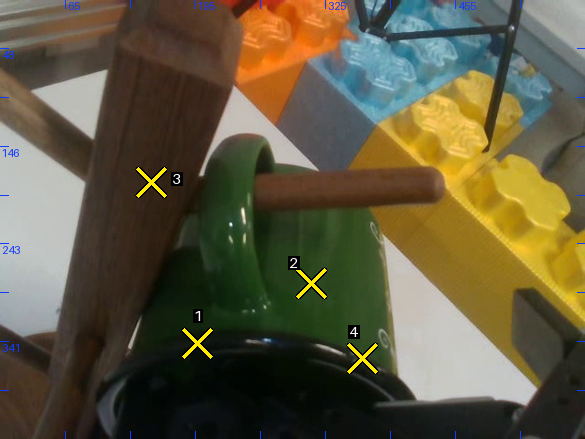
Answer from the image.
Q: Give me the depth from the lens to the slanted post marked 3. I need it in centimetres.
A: 12.0 cm
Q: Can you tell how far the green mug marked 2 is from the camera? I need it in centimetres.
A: 14.2 cm
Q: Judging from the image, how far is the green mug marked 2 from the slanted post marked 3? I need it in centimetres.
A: 4.8 cm
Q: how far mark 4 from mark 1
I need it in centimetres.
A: 4.0 cm
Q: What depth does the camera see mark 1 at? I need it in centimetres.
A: 12.7 cm
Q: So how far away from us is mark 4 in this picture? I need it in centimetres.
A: 13.4 cm
